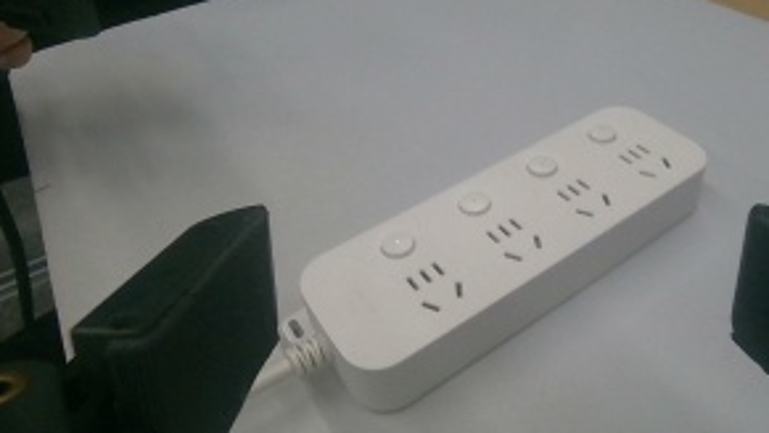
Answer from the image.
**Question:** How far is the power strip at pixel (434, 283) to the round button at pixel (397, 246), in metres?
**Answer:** 0.025 metres.

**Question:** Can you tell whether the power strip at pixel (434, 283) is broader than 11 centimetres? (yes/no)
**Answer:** No.

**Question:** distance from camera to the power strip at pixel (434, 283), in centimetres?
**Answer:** 23.2 centimetres.

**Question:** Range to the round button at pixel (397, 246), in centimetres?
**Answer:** 24.6 centimetres.

